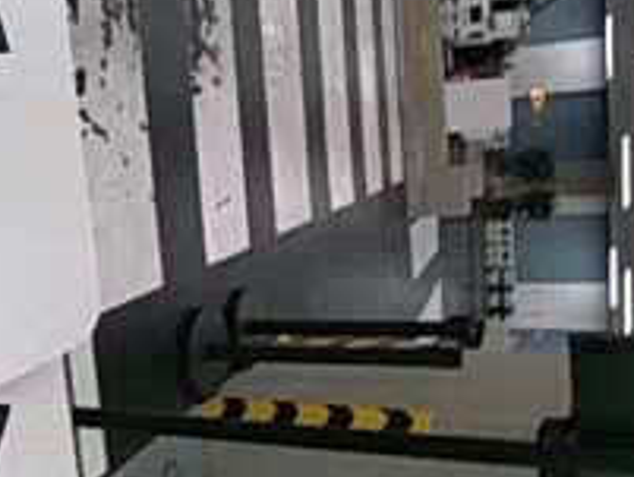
The point at x=345, y=254: less than 9.3 m from camera? Answer: yep
The point at x=386, y=143: less than 3 m from camera? Answer: nope
The point at x=436, y=418: less than 1 m from camera? Answer: nope
The point at x=310, y=456: less than 0.98 m from camera? Answer: nope
